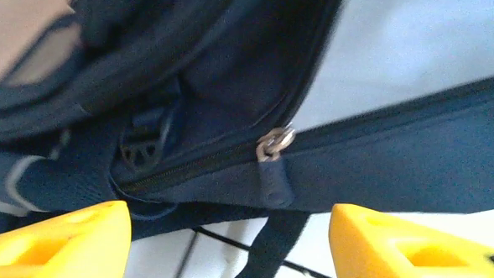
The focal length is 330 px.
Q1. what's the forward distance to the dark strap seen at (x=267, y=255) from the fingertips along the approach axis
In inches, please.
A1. 3in ahead.

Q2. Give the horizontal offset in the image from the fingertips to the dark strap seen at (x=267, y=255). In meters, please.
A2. It's 0.03m right.

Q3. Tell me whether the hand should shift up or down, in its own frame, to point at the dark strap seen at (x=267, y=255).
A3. The gripper should go down.

